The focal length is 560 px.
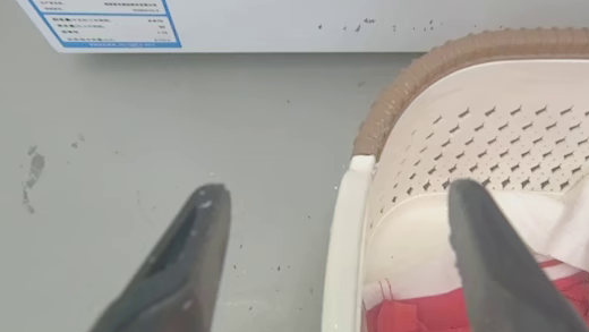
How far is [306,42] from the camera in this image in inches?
13.52

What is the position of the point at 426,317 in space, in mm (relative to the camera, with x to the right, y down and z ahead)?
(77, 89, 318)

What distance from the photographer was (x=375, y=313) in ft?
1.05

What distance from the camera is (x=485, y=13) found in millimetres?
301

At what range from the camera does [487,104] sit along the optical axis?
25.3 centimetres

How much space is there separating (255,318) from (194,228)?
0.860 ft

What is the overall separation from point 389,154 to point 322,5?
10.2cm

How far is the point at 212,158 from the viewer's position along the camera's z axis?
38.0 centimetres

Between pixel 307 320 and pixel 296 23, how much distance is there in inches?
7.12

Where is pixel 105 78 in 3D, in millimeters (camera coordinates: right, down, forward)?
(-129, -61, 400)

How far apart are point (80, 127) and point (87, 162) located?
0.085ft

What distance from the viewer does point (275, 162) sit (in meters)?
0.38

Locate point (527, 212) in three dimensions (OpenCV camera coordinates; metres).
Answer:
(0.143, 0.029, 0.330)

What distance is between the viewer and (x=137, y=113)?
0.39 metres

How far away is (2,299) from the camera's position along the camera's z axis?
1.179 feet

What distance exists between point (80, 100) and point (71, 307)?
0.14 meters

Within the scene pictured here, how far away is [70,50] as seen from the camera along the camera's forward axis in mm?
370

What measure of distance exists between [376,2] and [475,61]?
0.291 feet
